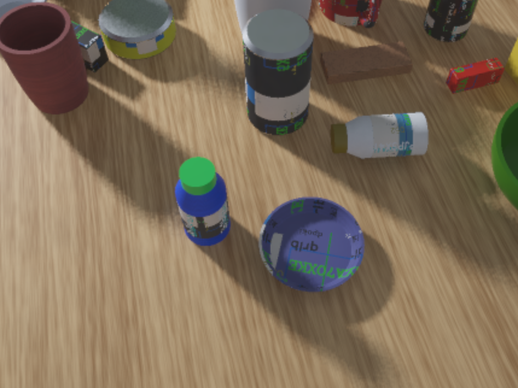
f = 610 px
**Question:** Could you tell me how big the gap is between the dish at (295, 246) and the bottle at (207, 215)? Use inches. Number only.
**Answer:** 1.2

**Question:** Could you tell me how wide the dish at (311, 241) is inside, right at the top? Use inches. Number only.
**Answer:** 3.6

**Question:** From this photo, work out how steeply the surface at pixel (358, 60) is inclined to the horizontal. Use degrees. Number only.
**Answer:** 0

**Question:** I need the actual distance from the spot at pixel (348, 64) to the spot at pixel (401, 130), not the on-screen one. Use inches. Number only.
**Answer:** 4.8

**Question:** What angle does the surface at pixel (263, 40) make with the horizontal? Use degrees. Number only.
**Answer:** 0

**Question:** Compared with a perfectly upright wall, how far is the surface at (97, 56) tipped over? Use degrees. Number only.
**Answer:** 1

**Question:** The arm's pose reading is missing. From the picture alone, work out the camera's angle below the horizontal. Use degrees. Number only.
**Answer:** 59

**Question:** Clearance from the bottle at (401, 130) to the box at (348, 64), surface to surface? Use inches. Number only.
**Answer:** 2.8

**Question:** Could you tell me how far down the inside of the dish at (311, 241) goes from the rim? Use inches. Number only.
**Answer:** 0.5

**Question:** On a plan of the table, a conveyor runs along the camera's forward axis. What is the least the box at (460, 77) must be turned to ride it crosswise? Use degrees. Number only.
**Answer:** 16

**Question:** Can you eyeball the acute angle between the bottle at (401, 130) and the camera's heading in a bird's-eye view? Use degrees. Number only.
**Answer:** 89

